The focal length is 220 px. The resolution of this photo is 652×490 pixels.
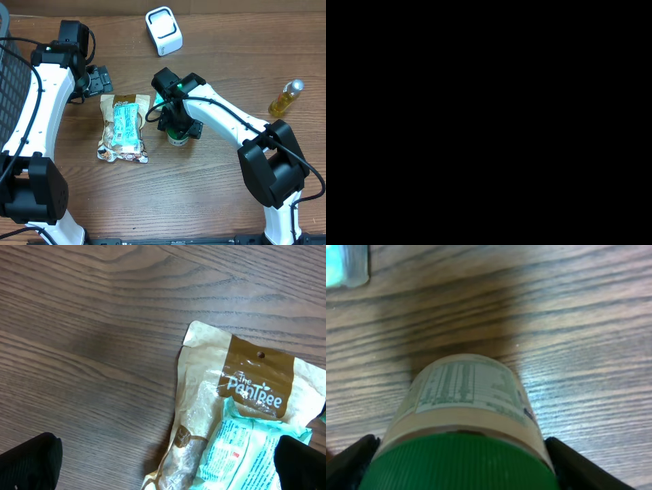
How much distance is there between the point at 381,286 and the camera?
99 millimetres

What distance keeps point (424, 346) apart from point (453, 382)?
36 mm

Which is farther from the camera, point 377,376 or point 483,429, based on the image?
point 377,376

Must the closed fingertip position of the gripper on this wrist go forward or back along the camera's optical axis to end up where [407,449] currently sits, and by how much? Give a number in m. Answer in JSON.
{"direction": "back", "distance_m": 0.033}

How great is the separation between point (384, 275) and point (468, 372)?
0.196 ft

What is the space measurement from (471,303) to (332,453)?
0.142 metres

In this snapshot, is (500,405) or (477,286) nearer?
(500,405)

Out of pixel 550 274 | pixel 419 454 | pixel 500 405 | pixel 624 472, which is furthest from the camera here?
pixel 624 472

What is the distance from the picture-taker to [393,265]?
0.096 m

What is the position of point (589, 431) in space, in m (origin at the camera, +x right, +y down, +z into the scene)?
(0.062, 0.040, 0.144)

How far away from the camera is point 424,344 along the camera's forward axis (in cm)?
11.3

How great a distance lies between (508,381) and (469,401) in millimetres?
30

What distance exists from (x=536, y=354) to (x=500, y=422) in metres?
0.056

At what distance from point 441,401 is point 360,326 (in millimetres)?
66

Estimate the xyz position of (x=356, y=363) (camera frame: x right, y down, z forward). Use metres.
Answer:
(-0.074, -0.002, 0.115)

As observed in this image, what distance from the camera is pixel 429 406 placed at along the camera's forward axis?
0.076m

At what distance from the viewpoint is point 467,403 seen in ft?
0.251

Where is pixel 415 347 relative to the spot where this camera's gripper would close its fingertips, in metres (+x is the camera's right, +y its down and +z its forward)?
(-0.029, -0.045, 0.019)

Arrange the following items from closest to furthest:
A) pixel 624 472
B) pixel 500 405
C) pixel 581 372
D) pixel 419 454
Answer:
pixel 419 454, pixel 500 405, pixel 581 372, pixel 624 472

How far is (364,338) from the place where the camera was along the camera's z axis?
109 mm

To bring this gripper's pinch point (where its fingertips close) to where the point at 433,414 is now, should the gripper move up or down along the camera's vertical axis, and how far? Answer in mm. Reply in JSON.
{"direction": "up", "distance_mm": 19}

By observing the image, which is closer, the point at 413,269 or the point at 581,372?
the point at 413,269

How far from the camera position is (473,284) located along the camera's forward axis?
10.2 cm

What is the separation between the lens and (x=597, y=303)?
109 mm

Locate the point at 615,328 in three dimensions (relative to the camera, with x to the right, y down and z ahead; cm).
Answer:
(6.2, -1.9, 11.5)

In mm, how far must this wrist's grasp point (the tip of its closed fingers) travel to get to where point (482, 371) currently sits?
34

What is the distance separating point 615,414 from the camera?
0.139 meters
